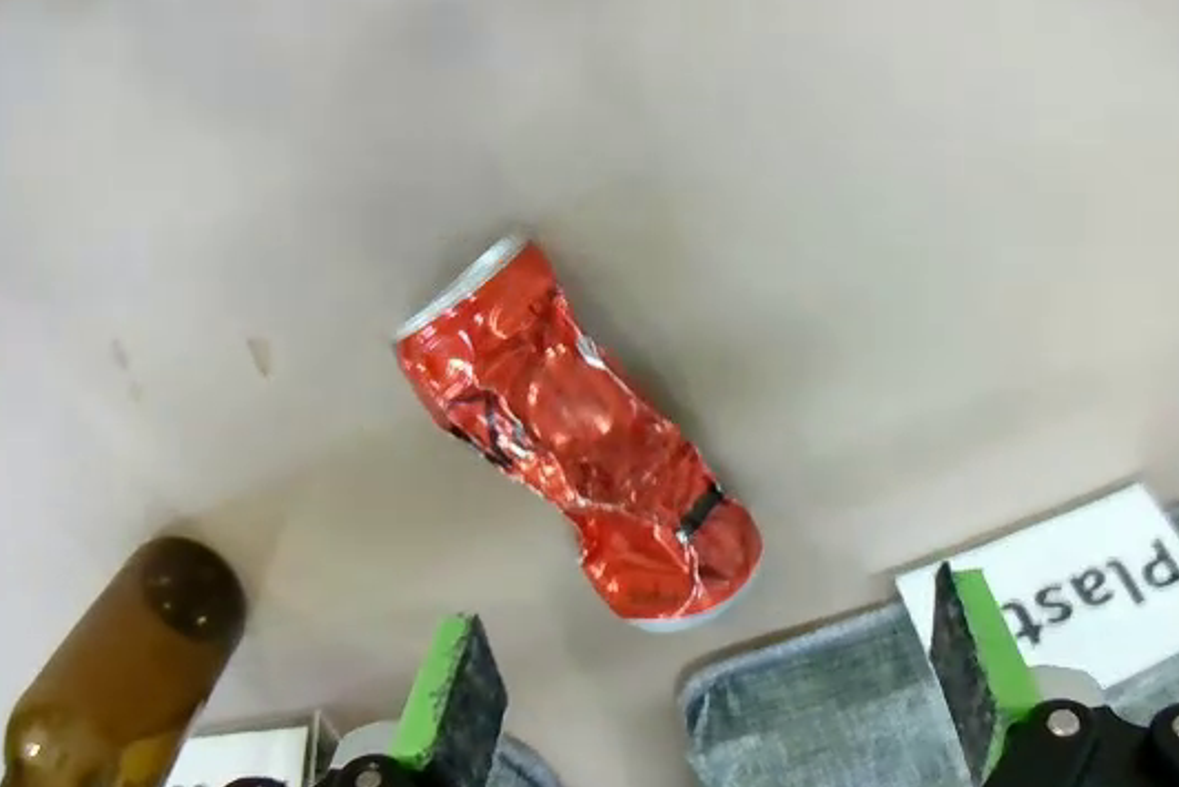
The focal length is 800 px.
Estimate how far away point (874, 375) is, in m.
0.26
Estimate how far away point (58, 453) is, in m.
0.24
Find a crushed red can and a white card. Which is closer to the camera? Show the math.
Crushed red can: at (499, 360), depth ≈ 20.2 cm
White card: at (1102, 588), depth ≈ 25.8 cm
Comparison: 20.2 < 25.8
Answer: crushed red can
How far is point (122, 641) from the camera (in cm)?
20.3
